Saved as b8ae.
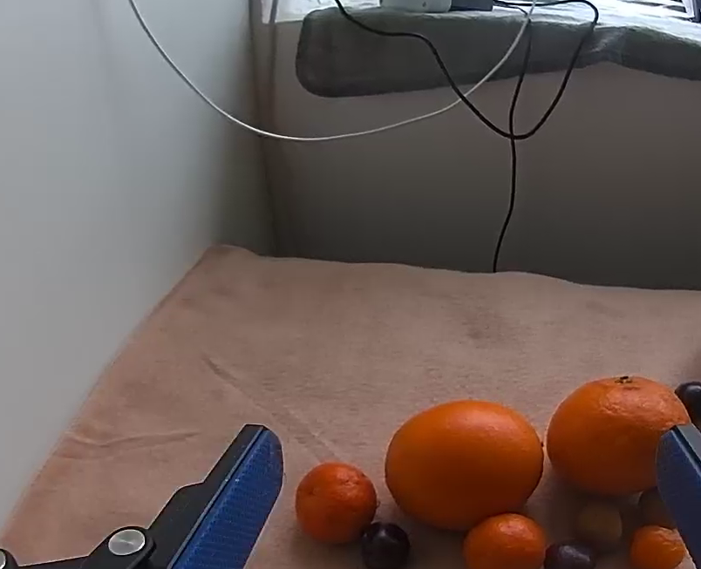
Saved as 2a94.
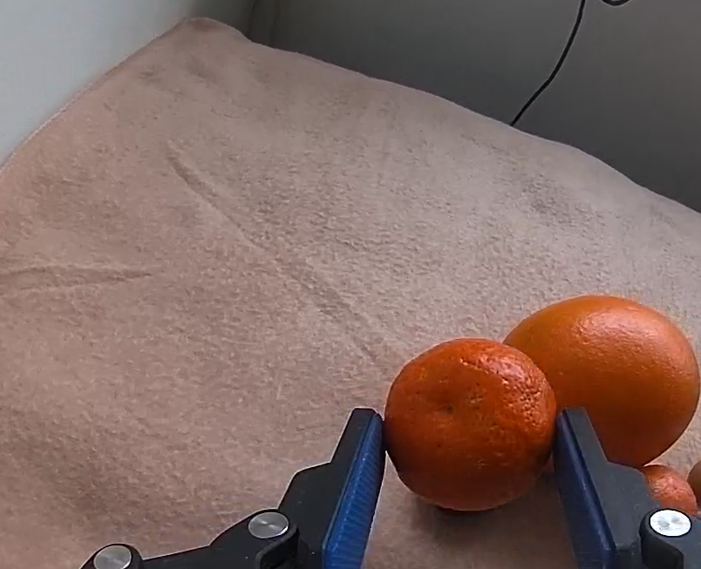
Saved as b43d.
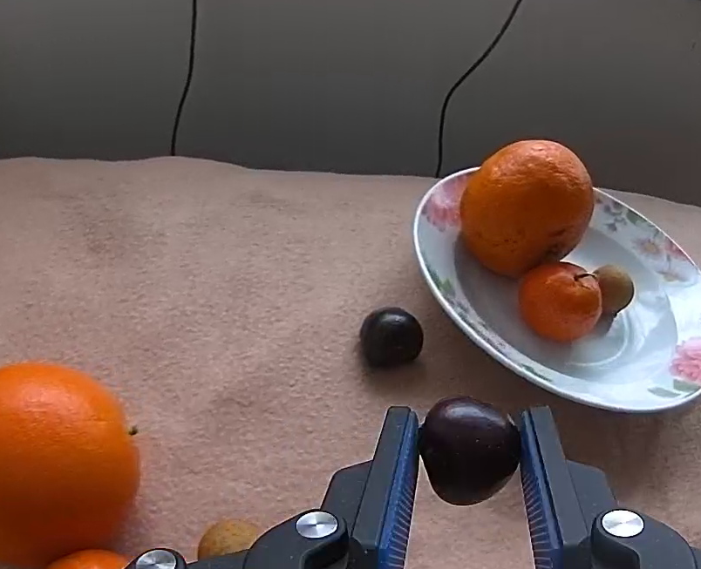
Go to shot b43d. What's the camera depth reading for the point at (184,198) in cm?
29 centimeters

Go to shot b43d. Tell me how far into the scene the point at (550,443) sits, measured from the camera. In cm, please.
10 centimeters

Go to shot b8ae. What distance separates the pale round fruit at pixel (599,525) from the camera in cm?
22 centimeters

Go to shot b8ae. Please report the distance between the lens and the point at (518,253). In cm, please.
55 centimeters

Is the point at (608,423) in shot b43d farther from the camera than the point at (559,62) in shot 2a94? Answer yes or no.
no

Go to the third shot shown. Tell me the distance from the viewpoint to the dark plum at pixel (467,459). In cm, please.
11 centimeters

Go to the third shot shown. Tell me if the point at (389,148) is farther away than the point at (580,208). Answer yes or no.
yes

